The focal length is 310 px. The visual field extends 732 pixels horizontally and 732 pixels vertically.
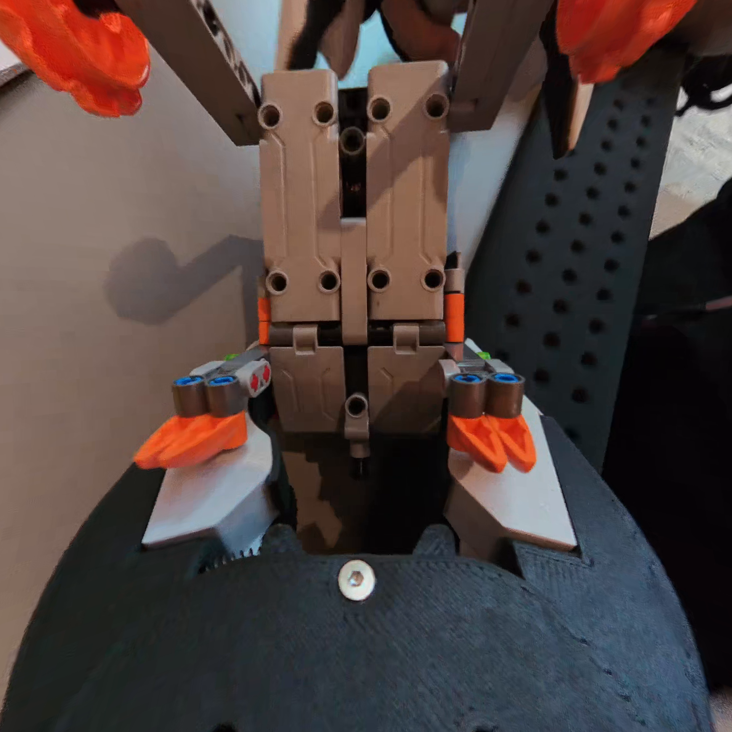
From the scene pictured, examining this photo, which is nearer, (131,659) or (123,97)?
(131,659)

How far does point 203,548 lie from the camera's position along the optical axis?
2.30 inches

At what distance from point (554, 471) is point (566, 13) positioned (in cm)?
10.2

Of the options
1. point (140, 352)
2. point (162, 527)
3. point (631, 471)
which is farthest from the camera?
point (631, 471)

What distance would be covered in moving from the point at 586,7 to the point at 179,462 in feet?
0.399

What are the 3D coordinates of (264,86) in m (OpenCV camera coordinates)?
(-0.031, -0.084, 0.092)

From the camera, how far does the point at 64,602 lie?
51 millimetres

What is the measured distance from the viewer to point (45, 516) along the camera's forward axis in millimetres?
122

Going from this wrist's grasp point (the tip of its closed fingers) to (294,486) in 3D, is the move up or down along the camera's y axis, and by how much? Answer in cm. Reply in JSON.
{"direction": "down", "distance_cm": 7.0}

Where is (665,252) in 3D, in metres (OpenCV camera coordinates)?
(0.228, -0.087, 0.234)

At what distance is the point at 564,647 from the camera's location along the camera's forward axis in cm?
4.3

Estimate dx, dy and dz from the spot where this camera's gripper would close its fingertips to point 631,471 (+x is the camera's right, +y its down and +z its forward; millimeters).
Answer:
(203, 95, 81)

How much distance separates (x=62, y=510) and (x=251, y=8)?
0.950ft

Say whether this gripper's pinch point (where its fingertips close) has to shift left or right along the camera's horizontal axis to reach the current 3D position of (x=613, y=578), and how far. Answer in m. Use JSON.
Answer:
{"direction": "right", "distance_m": 0.044}

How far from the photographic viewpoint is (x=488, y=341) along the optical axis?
15.7cm

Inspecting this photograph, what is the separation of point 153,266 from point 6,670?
165 mm

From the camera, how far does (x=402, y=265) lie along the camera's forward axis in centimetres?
9.6

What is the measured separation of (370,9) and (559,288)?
0.166m

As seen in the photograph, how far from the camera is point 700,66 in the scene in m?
0.790

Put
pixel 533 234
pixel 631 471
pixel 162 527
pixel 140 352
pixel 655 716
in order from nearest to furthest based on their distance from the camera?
1. pixel 655 716
2. pixel 162 527
3. pixel 140 352
4. pixel 533 234
5. pixel 631 471

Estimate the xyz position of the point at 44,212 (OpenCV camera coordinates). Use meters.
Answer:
(-0.149, -0.071, 0.142)

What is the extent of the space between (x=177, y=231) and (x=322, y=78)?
0.104 metres

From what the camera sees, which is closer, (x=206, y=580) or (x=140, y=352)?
(x=206, y=580)

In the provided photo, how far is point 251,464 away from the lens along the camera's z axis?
7.4cm

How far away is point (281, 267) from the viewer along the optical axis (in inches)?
3.89

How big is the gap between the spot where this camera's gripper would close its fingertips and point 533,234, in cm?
11.5
